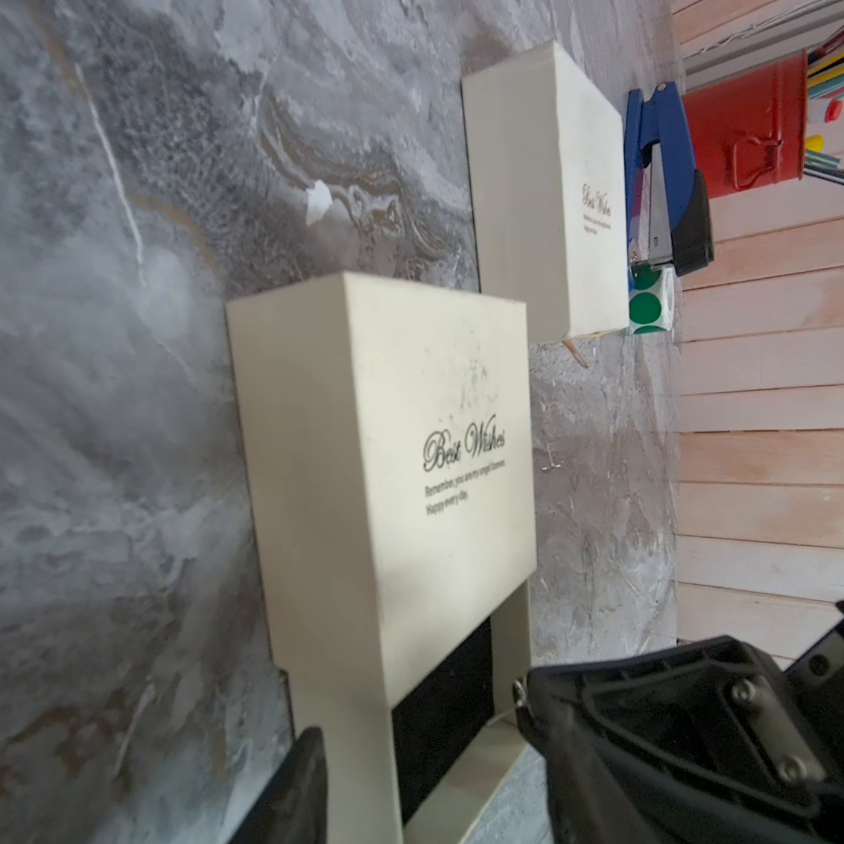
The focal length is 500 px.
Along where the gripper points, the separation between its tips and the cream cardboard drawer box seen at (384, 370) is 0.03 m.
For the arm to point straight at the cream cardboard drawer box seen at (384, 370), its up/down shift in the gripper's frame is 0.06 m up.
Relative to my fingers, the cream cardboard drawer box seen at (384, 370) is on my left.
